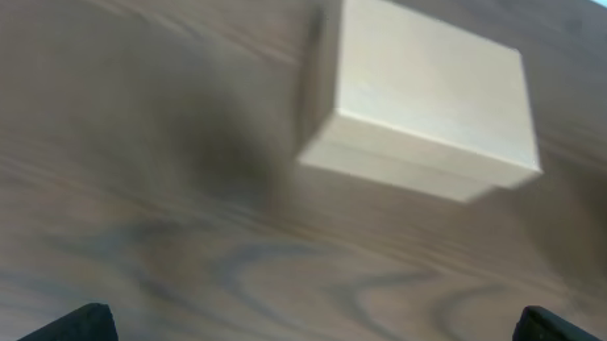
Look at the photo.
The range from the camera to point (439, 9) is 0.565 m.
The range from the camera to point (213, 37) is 0.428 m.
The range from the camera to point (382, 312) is 0.376 m.
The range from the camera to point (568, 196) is 0.511 m.
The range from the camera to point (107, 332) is 0.095 m.
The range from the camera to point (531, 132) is 0.381 m.
